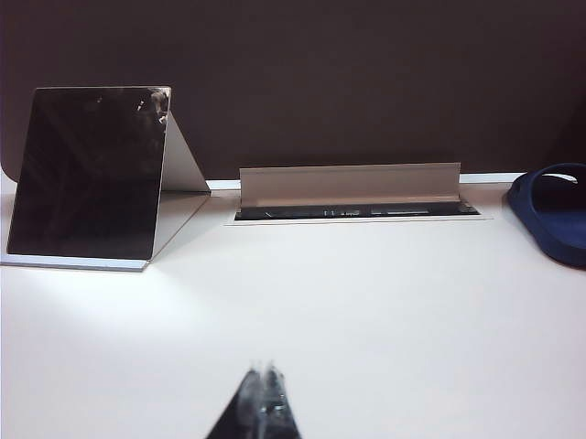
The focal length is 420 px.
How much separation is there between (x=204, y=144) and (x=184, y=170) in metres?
0.061

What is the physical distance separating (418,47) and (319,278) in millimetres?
398

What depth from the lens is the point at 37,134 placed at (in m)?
0.560

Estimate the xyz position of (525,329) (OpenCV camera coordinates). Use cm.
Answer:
(20.7, 10.2, 38.2)

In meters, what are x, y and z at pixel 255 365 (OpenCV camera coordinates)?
(-0.036, 0.123, 0.348)

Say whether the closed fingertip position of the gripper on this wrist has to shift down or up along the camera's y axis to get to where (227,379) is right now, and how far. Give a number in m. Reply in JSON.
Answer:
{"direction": "down", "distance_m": 0.092}

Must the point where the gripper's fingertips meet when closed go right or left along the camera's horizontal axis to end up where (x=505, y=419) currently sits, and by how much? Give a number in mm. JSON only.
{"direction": "right", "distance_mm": 155}

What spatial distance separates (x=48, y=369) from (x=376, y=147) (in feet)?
1.800

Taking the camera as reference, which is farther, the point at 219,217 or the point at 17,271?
the point at 219,217

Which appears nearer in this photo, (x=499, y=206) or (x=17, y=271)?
(x=17, y=271)

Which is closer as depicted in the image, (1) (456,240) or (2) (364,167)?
(1) (456,240)

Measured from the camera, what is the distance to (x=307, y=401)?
0.313 meters

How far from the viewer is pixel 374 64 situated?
25.33 inches

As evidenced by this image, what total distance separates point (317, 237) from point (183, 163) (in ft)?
0.820

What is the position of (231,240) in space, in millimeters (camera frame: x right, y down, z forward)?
(-91, 31, 564)

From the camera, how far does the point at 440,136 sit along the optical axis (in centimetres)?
69.4

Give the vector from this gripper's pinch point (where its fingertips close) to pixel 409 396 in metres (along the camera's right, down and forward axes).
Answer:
(0.093, 0.097, 0.219)

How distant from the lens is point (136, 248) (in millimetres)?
510

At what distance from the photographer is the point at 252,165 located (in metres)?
0.717

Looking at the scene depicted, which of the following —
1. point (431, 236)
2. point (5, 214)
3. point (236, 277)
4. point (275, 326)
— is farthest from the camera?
point (5, 214)

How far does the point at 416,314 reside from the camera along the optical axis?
0.406m

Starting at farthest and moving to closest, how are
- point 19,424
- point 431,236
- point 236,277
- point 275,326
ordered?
point 431,236 → point 236,277 → point 275,326 → point 19,424

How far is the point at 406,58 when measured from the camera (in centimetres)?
63.9

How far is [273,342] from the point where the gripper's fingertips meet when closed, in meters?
0.287

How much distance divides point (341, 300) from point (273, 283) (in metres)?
0.080

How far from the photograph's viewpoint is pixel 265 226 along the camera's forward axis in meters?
0.606
